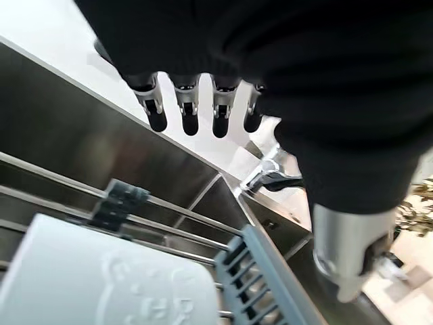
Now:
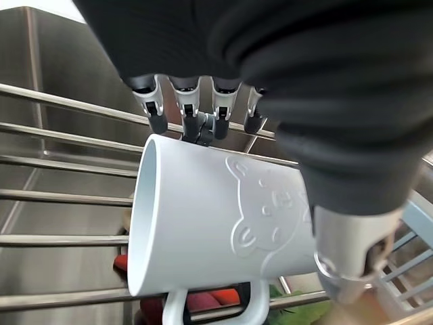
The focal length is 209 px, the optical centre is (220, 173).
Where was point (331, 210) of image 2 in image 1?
on the gripper
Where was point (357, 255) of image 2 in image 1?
on the gripper
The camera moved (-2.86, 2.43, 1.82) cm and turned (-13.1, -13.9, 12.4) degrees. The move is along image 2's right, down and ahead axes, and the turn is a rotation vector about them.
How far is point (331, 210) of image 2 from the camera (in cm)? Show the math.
In image 1: it moves with the camera, so can't triangulate
Depth by eye ≈ 6.2 cm
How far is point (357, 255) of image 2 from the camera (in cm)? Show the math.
In image 1: it moves with the camera, so can't triangulate
Depth by eye ≈ 6.6 cm
